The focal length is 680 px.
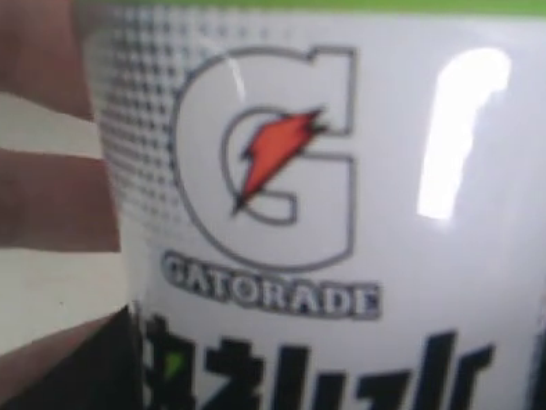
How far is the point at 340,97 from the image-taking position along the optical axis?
0.06 meters

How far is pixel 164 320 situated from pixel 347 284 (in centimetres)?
2.1

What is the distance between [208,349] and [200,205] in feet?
0.05

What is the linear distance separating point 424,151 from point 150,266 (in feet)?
0.10

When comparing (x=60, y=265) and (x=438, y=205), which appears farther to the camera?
(x=60, y=265)

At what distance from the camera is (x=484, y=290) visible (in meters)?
0.07

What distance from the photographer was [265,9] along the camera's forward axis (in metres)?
0.06

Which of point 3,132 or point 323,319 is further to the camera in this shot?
point 3,132

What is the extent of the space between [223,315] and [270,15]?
0.03 m

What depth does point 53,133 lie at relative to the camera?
0.882 ft

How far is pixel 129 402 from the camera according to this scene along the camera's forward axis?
0.10m

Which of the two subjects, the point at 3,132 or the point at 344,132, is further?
the point at 3,132

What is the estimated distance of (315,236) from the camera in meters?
0.07

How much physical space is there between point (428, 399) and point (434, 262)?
15 mm

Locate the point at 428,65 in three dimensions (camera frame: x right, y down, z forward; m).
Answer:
(0.014, -0.013, 0.061)

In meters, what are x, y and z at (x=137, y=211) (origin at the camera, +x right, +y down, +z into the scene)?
(-0.014, 0.001, 0.073)

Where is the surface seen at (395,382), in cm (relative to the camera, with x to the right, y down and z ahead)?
(1.2, 1.8, 7.0)

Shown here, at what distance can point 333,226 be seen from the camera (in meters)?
0.07

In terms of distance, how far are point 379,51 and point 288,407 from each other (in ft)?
0.12

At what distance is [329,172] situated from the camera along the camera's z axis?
63 mm

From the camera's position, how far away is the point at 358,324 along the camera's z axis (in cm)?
6.7
